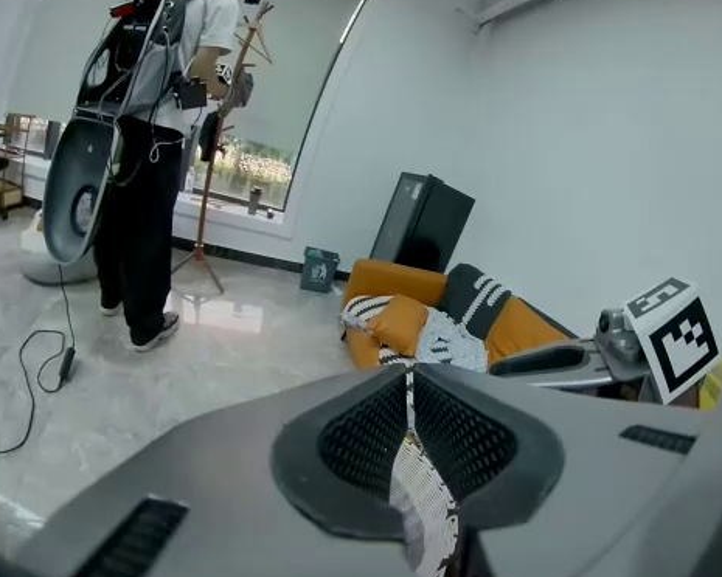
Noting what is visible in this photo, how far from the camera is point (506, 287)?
103.1 centimetres

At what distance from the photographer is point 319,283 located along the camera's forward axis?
176.9cm

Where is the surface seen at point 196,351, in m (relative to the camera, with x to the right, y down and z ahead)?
(-0.747, 0.299, 0.993)

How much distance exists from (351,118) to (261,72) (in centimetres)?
78.2

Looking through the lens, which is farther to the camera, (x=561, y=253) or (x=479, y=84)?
(x=479, y=84)

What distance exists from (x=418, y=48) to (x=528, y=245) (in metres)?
1.737

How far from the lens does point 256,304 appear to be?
1.446m

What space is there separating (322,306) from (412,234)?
0.799m

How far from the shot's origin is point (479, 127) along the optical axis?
127.1cm

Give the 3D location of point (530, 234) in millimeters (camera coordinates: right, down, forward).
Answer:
(809, -240, 920)

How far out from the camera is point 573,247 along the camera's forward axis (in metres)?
0.716

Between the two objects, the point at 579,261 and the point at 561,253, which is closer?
the point at 579,261

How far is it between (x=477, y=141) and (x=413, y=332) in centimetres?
140.2

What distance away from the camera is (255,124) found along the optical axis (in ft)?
4.792

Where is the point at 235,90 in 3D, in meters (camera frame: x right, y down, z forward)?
(-0.724, -1.002, 0.939)

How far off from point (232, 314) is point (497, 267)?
1477mm

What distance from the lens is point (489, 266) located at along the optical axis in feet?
3.761

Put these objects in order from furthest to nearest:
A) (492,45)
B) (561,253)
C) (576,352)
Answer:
(492,45) > (561,253) > (576,352)

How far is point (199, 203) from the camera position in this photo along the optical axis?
154.0cm

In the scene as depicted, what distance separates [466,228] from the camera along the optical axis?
1.342 m

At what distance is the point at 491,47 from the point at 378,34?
0.995 metres

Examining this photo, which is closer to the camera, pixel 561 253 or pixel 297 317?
pixel 561 253

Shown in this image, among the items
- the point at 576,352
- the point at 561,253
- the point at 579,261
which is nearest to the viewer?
the point at 576,352
